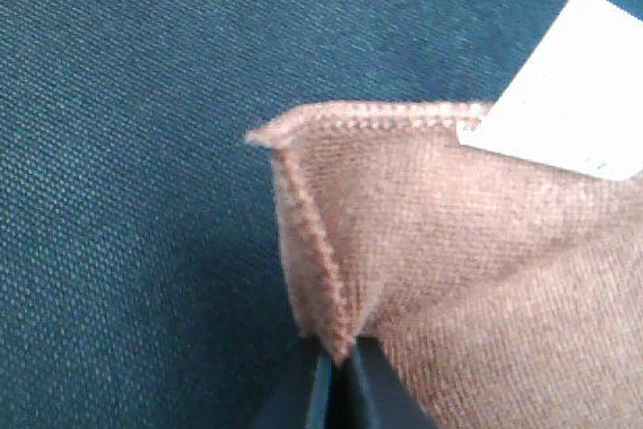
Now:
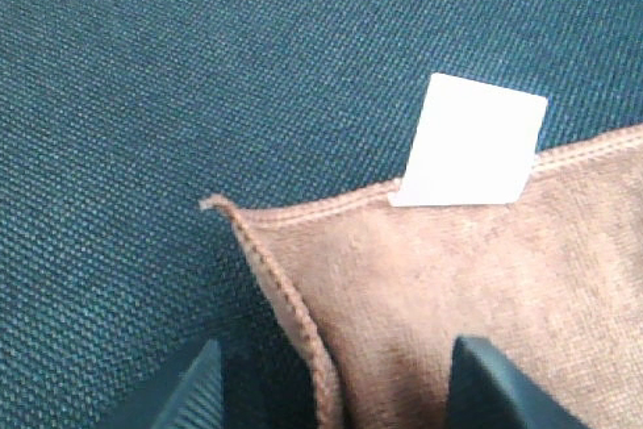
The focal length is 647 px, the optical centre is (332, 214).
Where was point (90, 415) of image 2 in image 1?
[104, 333]
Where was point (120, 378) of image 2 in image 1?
[129, 304]
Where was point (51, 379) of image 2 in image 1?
[70, 303]
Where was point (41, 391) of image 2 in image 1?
[62, 313]
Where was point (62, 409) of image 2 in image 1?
[81, 328]
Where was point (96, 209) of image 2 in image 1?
[103, 157]
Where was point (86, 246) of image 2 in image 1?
[95, 190]
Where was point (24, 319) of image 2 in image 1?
[43, 251]
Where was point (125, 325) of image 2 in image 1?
[132, 260]
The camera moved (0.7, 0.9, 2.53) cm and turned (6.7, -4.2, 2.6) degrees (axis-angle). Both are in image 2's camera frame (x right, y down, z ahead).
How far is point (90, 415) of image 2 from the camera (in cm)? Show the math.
In image 1: (104, 333)
Lens distortion: small
Without the rotation = (104, 333) rotated by (-6.7, 4.2, -2.6) degrees = (158, 419)
Shift in x = 158 - 90 = 68 px
Pixels from centre = 158 - 332 = -174 px
Depth = (focal length * move right - pixels from centre * move ahead) / shift = (647 * 0.7 - (-174) * 2.53) / 68 = (452.9 - (-440.22)) / 68 = 893.12 / 68 = 13.1 cm
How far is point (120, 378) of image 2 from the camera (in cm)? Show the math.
In image 1: (129, 304)
Lens distortion: small
Without the rotation = (129, 304) rotated by (-6.7, 4.2, -2.6) degrees = (182, 388)
Shift in x = 182 - 120 = 62 px
Pixels from centre = 182 - 332 = -150 px
Depth = (focal length * move right - pixels from centre * move ahead) / shift = (647 * 0.7 - (-150) * 2.53) / 62 = (452.9 - (-379.5)) / 62 = 832.4 / 62 = 13.4 cm
